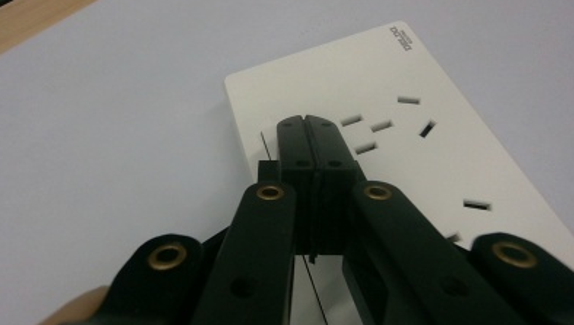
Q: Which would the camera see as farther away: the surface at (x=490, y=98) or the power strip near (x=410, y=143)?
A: the surface at (x=490, y=98)
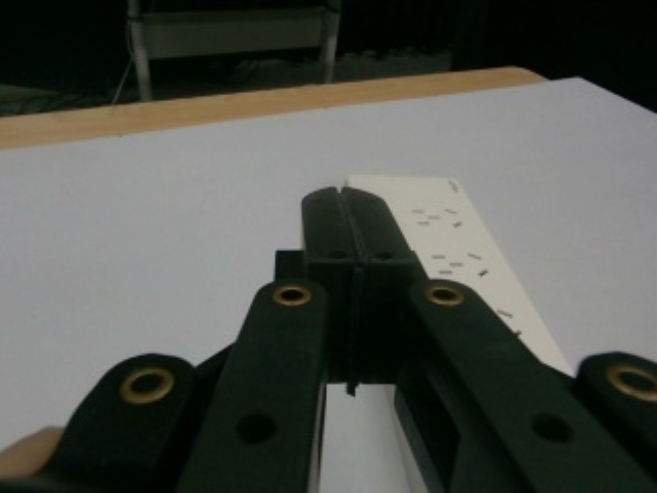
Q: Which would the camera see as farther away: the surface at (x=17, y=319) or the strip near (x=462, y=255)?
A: the strip near (x=462, y=255)
